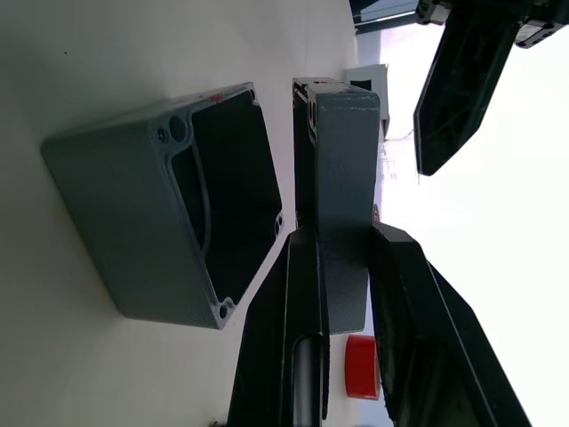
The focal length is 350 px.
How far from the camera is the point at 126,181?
92 mm

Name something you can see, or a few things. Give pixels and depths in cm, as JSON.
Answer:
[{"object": "lid", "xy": [347, 170], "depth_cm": 8.6}, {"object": "box", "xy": [161, 214], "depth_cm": 9.4}]

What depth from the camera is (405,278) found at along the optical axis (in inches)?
2.63

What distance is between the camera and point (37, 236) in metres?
0.093

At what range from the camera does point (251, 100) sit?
14.2 cm

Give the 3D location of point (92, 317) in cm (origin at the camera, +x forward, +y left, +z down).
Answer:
(10.8, 6.0, 3.3)

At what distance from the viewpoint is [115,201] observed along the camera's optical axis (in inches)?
3.79

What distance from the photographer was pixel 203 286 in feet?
0.333

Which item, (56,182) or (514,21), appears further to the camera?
(514,21)

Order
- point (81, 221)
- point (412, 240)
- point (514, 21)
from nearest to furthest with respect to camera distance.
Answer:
point (412, 240) < point (81, 221) < point (514, 21)

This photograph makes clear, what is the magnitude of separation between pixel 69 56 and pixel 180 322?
8.9cm

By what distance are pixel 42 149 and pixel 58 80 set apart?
0.072 ft

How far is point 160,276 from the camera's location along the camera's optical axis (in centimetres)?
10.5

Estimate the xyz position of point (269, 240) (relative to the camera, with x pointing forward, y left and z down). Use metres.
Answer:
(0.153, 0.007, 0.013)

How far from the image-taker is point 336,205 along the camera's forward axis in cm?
8.9

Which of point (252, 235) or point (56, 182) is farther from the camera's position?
point (252, 235)
